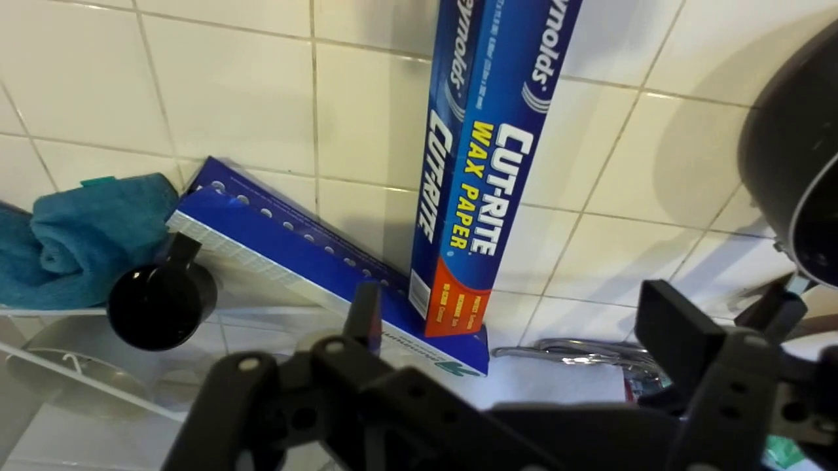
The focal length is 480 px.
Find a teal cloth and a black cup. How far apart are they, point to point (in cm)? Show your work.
Teal cloth: pixel (86, 243), depth ~ 42.0 cm
Black cup: pixel (162, 303), depth ~ 44.5 cm
Difference in the image plane ~ 7.8 cm
Depth difference = 44.5 - 42.0 = 2.5 cm
Distance = sqrt(difference in the image plane**2 + depth difference**2) = sqrt(7.8**2 + 2.5**2) = 8.2 cm
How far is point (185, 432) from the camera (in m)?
0.088
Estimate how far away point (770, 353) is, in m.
0.110
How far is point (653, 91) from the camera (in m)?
0.322
